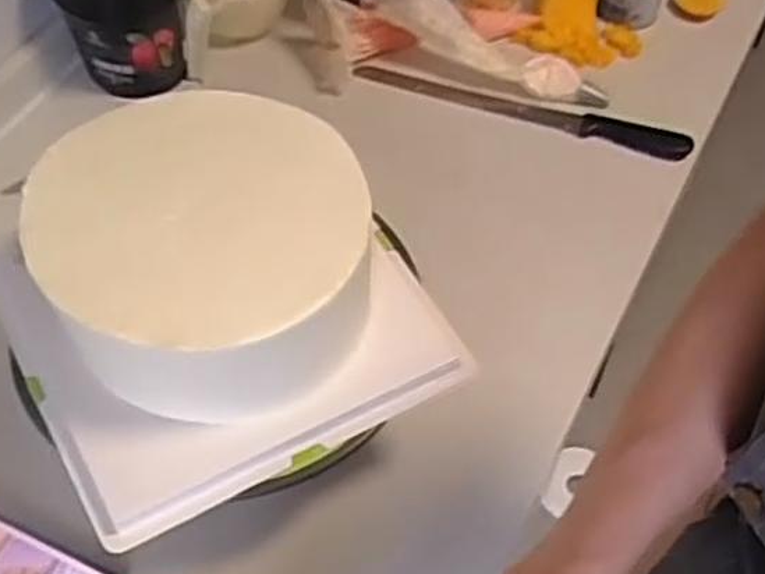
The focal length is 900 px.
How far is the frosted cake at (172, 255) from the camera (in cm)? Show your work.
Endpoints: (19, 251), (372, 251)
Actual span: about 23.1 cm
Apparent span = 372 - 19 = 353 px
Depth = focal length * actual span / apparent span = 900 * 23.1 / 353 = 58.9 cm
